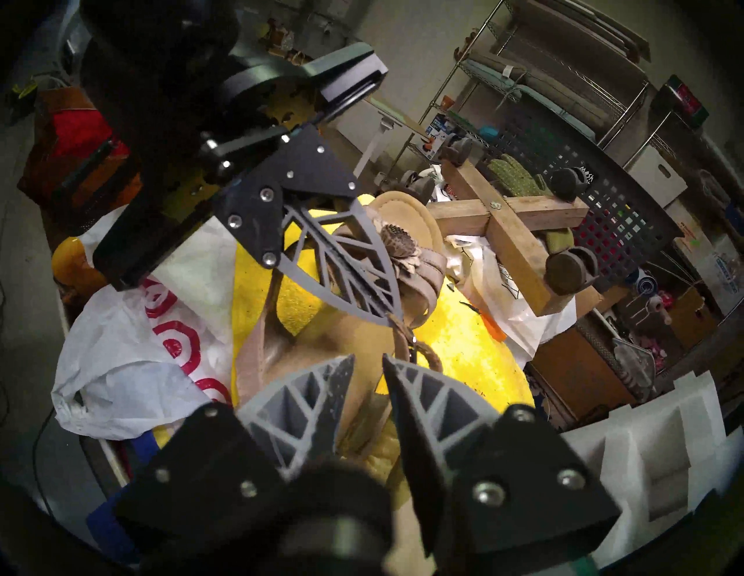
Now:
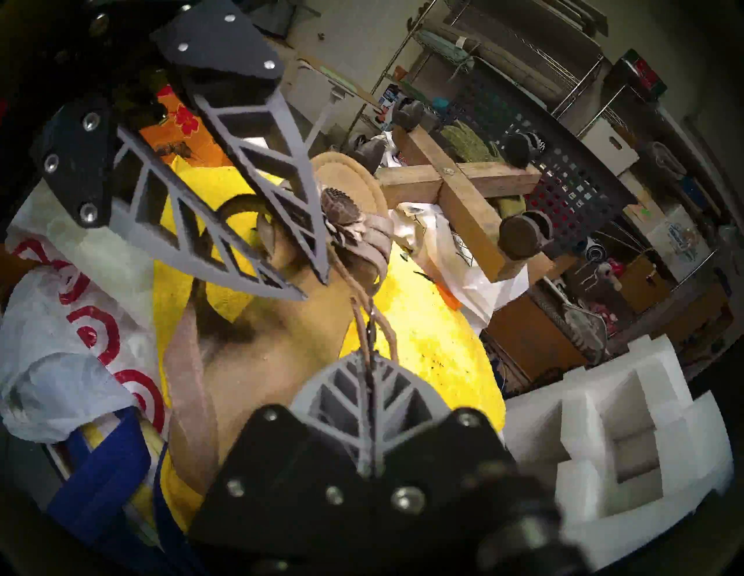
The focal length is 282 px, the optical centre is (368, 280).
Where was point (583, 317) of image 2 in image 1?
[632, 352]
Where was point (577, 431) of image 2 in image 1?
[617, 470]
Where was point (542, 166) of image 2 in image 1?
[591, 198]
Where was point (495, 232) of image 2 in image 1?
[541, 266]
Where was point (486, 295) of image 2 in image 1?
[531, 327]
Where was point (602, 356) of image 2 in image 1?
[650, 394]
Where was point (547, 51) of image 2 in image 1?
[594, 78]
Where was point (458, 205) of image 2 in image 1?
[505, 238]
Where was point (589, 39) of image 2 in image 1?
[634, 65]
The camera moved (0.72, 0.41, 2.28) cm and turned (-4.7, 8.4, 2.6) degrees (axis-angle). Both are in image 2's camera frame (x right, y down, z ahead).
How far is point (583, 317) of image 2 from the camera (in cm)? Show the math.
Same point in image 1: (632, 352)
Lens distortion: too large to triangulate
Estimated depth ≈ 147.0 cm
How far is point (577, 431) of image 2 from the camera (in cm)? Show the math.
Same point in image 1: (617, 470)
Lens distortion: too large to triangulate
Estimated depth ≈ 71.9 cm
